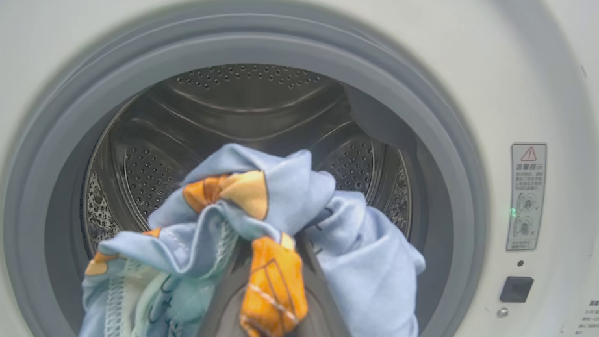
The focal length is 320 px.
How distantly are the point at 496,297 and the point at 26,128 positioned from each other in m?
0.337

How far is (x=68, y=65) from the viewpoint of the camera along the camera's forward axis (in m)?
0.158

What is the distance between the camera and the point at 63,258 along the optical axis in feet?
0.660

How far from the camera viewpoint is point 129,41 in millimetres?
158

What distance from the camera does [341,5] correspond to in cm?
17.9

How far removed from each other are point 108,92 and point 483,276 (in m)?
0.281

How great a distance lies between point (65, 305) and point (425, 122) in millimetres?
266

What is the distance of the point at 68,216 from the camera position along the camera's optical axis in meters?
0.207

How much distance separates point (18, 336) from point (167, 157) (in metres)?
0.359

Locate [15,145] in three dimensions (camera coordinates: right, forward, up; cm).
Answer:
(-16.0, 16.2, 1.4)

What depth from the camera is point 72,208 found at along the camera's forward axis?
8.36 inches

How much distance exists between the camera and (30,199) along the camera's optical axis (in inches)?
6.60

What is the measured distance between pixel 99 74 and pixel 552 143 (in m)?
0.281

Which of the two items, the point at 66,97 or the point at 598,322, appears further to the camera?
the point at 598,322

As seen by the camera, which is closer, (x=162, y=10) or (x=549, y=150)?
(x=162, y=10)

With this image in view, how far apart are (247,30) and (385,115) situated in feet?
0.409

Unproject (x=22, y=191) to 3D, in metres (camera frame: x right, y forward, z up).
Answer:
(-0.160, 0.166, -0.013)

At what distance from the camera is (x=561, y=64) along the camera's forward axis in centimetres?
20.4

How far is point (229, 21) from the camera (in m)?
0.166

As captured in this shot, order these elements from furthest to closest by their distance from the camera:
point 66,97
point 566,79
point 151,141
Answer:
point 151,141
point 566,79
point 66,97

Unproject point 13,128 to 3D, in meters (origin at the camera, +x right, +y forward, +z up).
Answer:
(-0.158, 0.160, 0.023)

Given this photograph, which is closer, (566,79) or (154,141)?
(566,79)

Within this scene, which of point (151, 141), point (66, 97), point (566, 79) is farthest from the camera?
point (151, 141)
